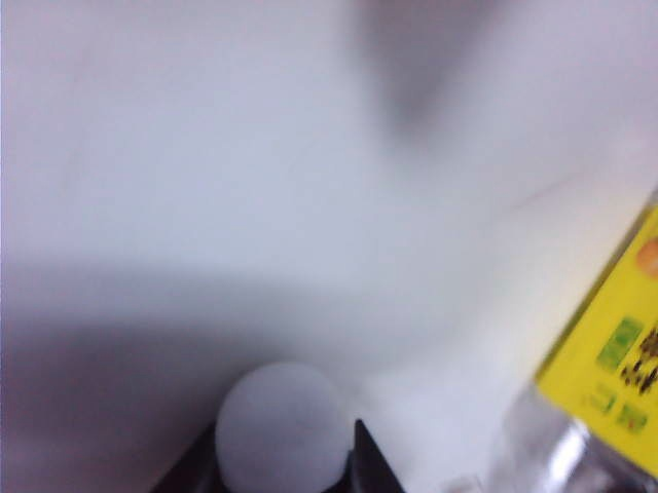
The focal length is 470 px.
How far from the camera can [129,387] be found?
88 millimetres

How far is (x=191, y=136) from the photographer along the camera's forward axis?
7.4 cm

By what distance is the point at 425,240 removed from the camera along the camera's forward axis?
0.381 ft

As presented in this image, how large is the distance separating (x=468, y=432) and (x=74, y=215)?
156 millimetres

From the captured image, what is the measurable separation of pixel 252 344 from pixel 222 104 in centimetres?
5.1

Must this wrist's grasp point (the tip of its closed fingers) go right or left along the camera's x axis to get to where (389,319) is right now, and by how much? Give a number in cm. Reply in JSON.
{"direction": "right", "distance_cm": 2.3}

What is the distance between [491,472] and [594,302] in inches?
3.35

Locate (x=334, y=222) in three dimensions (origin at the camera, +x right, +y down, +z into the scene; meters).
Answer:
(0.000, -0.005, 0.098)

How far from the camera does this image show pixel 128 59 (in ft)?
0.211

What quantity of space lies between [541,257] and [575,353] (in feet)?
0.152

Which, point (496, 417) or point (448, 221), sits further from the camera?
point (496, 417)

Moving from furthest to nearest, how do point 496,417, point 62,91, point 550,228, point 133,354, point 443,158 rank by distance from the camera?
point 496,417 → point 550,228 → point 443,158 → point 133,354 → point 62,91

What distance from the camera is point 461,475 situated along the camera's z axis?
0.186m

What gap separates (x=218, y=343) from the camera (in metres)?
0.095

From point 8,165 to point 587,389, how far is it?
176 millimetres

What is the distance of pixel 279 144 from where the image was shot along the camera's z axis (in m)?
0.083

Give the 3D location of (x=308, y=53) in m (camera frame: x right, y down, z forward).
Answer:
(-0.004, -0.032, 0.078)

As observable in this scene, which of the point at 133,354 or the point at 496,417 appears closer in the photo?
the point at 133,354

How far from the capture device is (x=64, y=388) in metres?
0.081

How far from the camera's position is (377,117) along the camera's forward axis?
0.092 m

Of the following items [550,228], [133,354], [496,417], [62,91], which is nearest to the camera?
[62,91]

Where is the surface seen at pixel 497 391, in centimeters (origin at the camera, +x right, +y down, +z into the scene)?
(6.0, 5.5, 17.4)

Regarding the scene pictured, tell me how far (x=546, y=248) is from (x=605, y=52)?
58 millimetres

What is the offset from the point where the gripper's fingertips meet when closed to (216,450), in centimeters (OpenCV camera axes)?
(-1.2, 0.0, -1.1)

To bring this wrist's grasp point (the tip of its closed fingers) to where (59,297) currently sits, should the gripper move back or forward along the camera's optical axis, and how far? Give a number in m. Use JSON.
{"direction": "back", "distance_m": 0.022}

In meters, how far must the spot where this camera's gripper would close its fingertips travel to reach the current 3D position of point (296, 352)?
0.017

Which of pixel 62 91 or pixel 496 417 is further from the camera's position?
pixel 496 417
